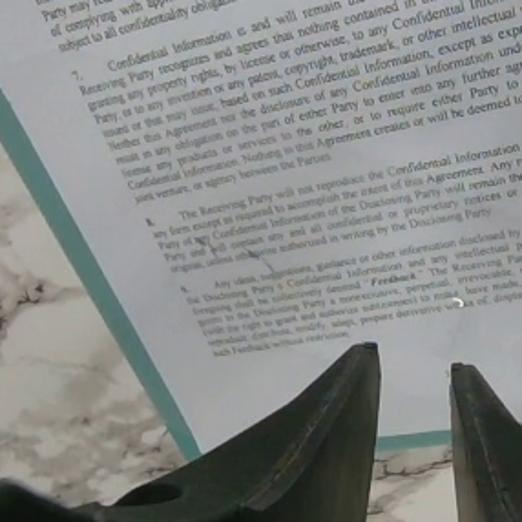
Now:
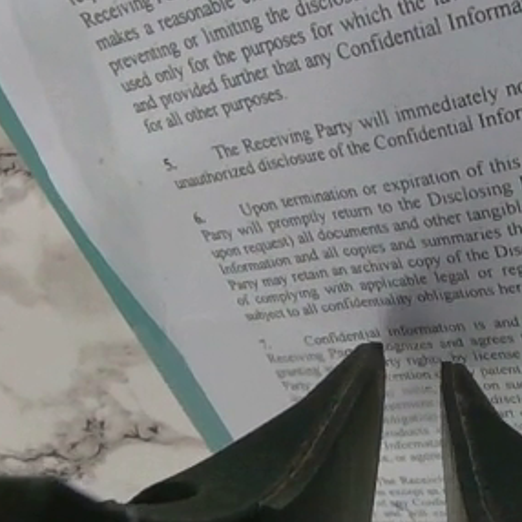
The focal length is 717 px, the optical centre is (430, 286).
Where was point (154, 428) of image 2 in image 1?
[39, 287]
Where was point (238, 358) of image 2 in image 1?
[88, 193]
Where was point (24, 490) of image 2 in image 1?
on the gripper
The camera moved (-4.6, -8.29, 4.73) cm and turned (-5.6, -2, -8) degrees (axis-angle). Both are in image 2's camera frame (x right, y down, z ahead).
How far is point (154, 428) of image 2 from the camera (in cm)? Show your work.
In image 1: (39, 287)
Lens distortion: small
With the camera's turn undone = (39, 287) rotated by (5.6, 2, 8) degrees = (76, 165)
Disparity in y = 165 - 428 = -263 px
Pixels from centre = 165 - 286 = -121 px
Depth = (focal length * move down - pixels from centre * move ahead) / disparity = (717 * (-8.29) - (-121) * 4.73) / (-263) = (-5943.93 - (-572.33)) / (-263) = -5371.6 / (-263) = 20.4 cm
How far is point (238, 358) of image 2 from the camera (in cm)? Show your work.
In image 1: (88, 193)
Lens distortion: small
With the camera's turn undone = (88, 193) rotated by (5.6, 2, 8) degrees = (133, 77)
Disparity in y = 77 - 358 = -281 px
Pixels from centre = 77 - 286 = -209 px
Depth = (focal length * move down - pixels from centre * move ahead) / disparity = (717 * (-8.29) - (-209) * 4.73) / (-281) = (-5943.93 - (-988.57)) / (-281) = -4955.36 / (-281) = 17.6 cm
